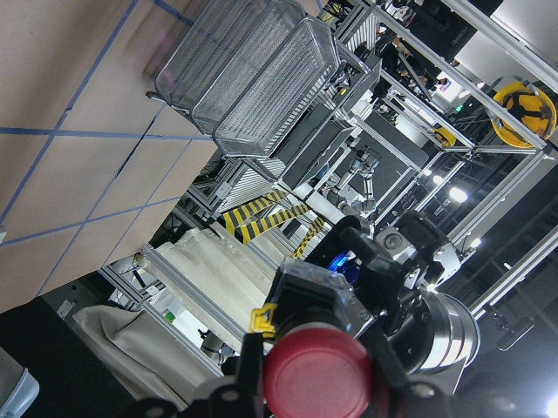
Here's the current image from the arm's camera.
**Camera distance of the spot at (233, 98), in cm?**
70.9 cm.

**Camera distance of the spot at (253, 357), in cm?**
13.6 cm.

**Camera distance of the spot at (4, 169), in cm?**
56.3 cm.

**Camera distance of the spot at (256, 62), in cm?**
67.9 cm.

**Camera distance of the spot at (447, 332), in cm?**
29.3 cm.

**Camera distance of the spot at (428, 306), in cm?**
27.0 cm.

